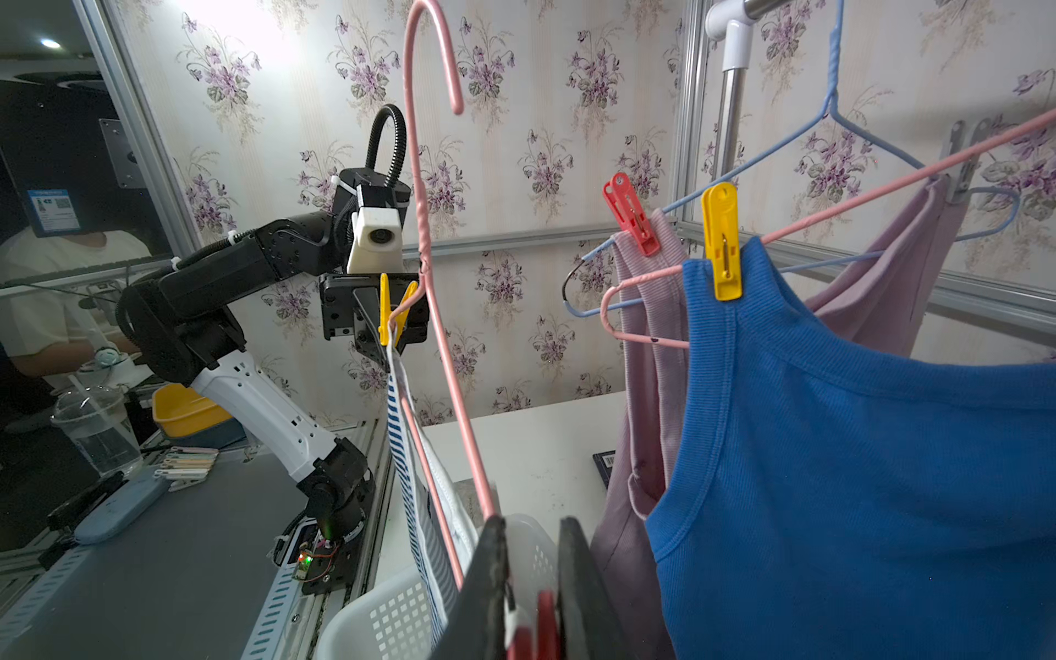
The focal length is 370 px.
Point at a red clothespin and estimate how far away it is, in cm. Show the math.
Location: (617, 191)
Endpoints: (612, 178), (648, 256)
Size in pixels = sqrt((648 - 612)^2 + (256 - 178)^2) = 86 px
Real size: about 5.8 cm
Distance = focal length * real size / size in pixels = 370 * 5.8 / 86 = 25.0 cm
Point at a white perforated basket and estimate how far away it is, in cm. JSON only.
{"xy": [379, 628], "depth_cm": 43.1}
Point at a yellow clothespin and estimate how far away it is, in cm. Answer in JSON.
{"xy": [720, 196], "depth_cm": 19.6}
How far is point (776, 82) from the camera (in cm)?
63.3
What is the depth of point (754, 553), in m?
0.259
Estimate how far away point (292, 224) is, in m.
0.413
